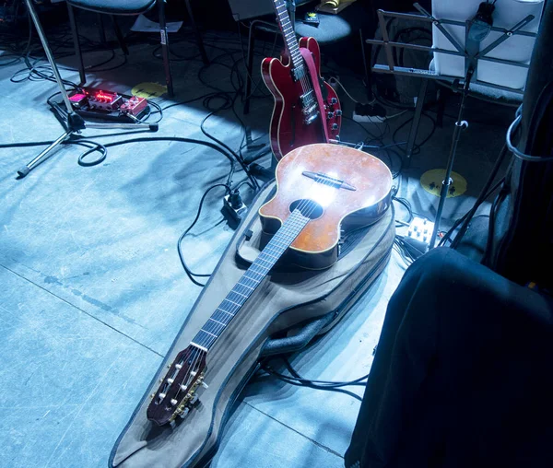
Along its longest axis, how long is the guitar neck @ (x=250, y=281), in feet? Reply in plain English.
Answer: In real life, the guitar neck @ (x=250, y=281) is about 1.3 feet long.
